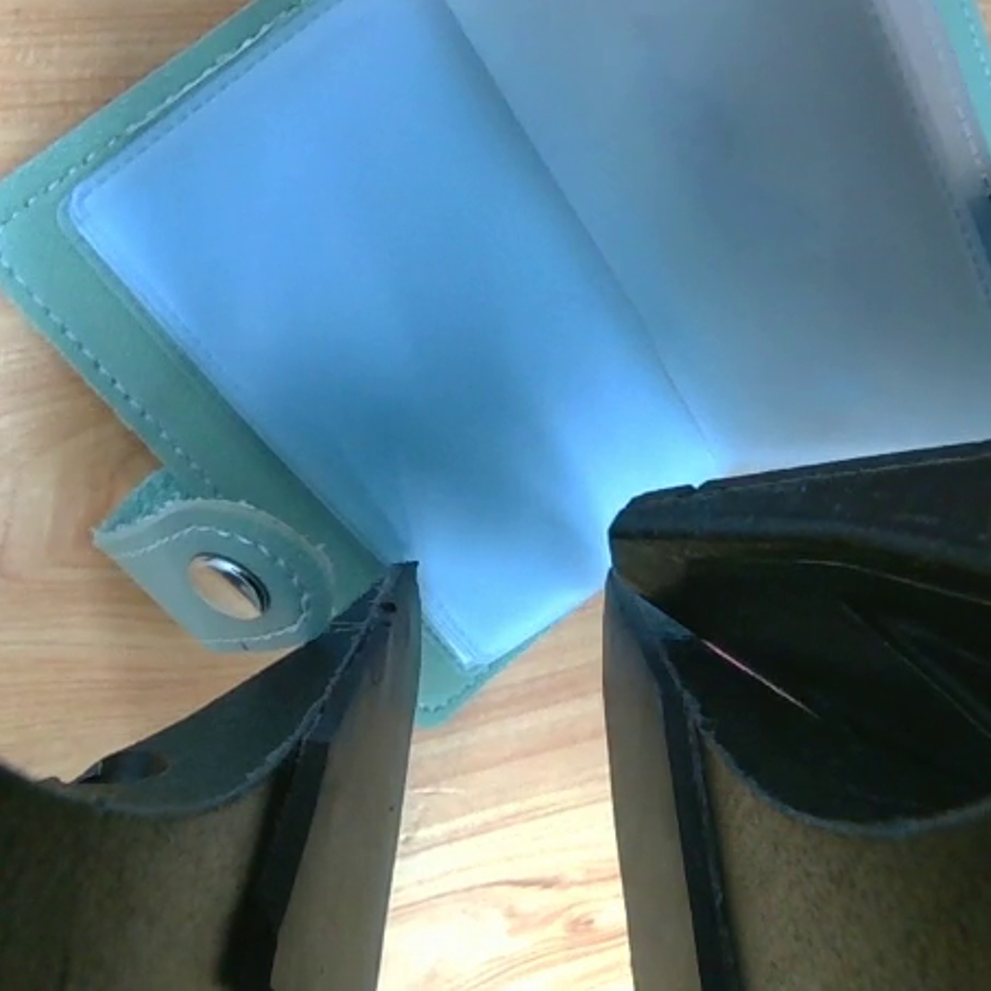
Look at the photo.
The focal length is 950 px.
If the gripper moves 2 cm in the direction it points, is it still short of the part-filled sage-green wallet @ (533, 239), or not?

yes

